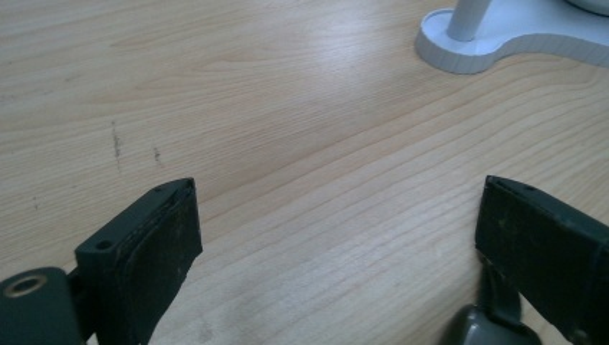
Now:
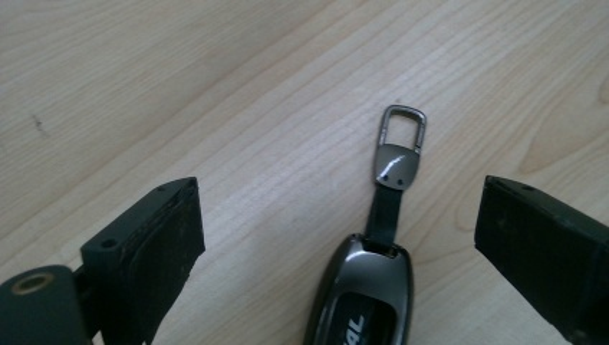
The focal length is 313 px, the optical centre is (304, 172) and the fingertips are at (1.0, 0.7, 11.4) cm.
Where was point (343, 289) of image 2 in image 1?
out of view
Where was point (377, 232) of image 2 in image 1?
[500, 309]
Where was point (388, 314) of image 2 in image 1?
out of view
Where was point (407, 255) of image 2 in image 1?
[534, 333]
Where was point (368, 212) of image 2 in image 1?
[476, 288]
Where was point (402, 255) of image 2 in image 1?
[531, 333]
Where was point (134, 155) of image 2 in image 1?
[239, 196]
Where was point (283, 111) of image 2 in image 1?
[387, 179]
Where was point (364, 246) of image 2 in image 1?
[488, 319]
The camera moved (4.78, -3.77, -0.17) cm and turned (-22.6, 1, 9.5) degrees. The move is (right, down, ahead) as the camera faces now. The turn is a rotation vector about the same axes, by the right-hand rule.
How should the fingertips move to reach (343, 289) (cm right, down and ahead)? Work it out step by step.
In image 1: out of view, so can't triangulate
Depth ≈ 12.9 cm
Right of the camera = (x − centre x) × depth ÷ focal length = (343 − 304) × 12.9 ÷ 313 = 1.6 cm
Down from the camera = (y − centre y) × depth ÷ focal length = (289 − 172) × 12.9 ÷ 313 = 4.8 cm
Offset = (right, down, depth) − fingertips = (1.6, 4.8, 12.9) − (1.0, 0.7, 11.4) = (0.6, 4.1, 1.5) cm
Between the fingers? no
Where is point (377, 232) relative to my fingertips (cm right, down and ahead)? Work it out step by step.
In image 1: (500, 309)
Lens distortion: small
Without the rotation = (500, 309) rotated by (22.6, -1, -9.5) degrees = (488, 147)
Disparity in x = 488 − 377 = 111 px
Pixels from centre = 488 − 304 = 184 px
Depth = (focal length × move right − pixels from centre × move ahead) ÷ disparity = (313 × 4.78 − 184 × (-0.17)) ÷ 111 = (1496.14 − (-31.28)) ÷ 111 = 1527.42 ÷ 111 = 13.8 cm
Right of the camera = (x − centre x) × depth ÷ focal length = (377 − 304) × 13.8 ÷ 313 = 3.2 cm
Down from the camera = (y − centre y) × depth ÷ focal length = (232 − 172) × 13.8 ÷ 313 = 2.6 cm
Offset = (right, down, depth) − fingertips = (3.2, 2.6, 13.8) − (1.0, 0.7, 11.4) = (2.2, 1.9, 2.4) cm
Between the fingers? no
